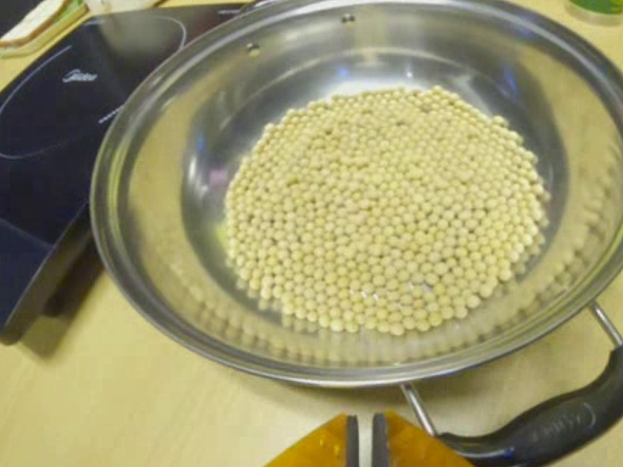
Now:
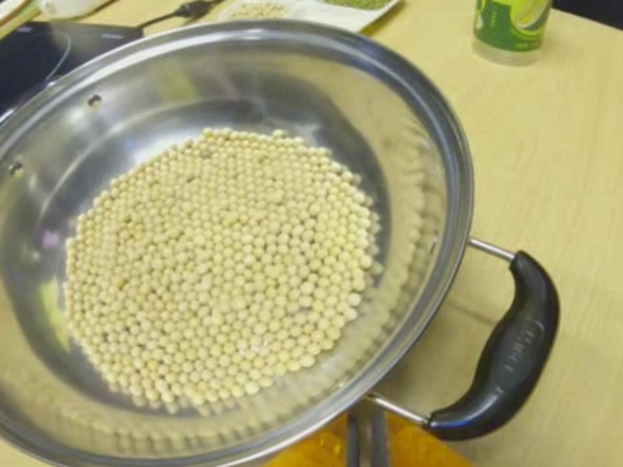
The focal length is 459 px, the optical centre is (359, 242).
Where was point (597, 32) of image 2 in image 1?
out of view
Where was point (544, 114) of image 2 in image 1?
out of view
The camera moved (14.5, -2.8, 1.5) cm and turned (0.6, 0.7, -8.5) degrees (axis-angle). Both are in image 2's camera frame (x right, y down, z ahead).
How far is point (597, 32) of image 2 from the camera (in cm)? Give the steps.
Same point in image 1: out of view, so can't triangulate
Depth by eye ≈ 39.8 cm
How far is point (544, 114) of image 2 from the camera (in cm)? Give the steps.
Same point in image 1: out of view, so can't triangulate
Depth by eye ≈ 31.8 cm
